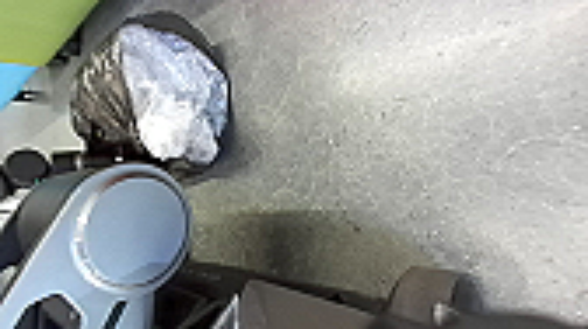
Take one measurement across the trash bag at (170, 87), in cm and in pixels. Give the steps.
Actual span ≈ 24.8 cm
Edge pixels: (77, 78), (227, 93)
Span in the image = √((227 - 77)² + (93 - 78)²) = 151 px
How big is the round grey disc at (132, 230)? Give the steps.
Actual span ≈ 9.1 cm
Edge pixels: (93, 211), (177, 253)
Span in the image = √((177 - 93)² + (253 - 211)²) = 94 px
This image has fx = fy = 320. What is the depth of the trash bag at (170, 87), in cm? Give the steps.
Depth = focal length · actual span / span in the image = 320 · 24.8 / 151 = 52.6 cm
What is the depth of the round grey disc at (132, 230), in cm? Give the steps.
Depth = focal length · actual span / span in the image = 320 · 9.1 / 94 = 31.0 cm
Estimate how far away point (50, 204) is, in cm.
29.5
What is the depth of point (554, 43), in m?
0.314
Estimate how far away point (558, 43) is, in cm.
31.2
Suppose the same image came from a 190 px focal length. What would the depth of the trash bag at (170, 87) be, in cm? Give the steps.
Depth = focal length · actual span / span in the image = 190 · 24.8 / 151 = 31.2 cm
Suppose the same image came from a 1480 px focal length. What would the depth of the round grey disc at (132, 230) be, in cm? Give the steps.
Depth = focal length · actual span / span in the image = 1480 · 9.1 / 94 = 143.3 cm
